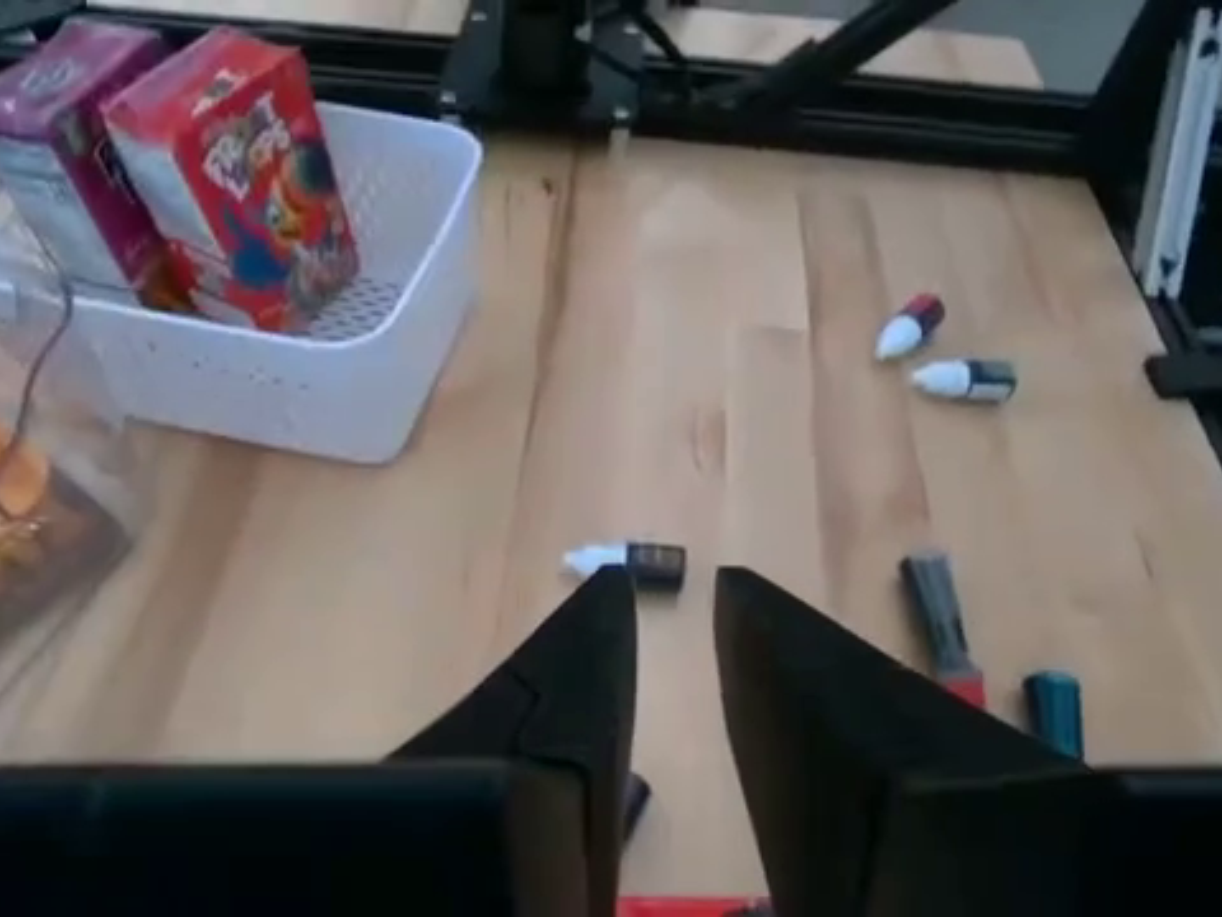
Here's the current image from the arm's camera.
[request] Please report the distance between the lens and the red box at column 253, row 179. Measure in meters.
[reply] 0.338 m
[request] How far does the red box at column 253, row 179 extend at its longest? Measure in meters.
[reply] 0.121 m
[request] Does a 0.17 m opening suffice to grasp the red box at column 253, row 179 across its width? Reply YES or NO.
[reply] YES
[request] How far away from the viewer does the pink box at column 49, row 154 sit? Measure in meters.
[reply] 0.304 m
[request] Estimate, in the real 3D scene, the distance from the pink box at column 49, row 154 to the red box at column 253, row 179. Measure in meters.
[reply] 0.071 m
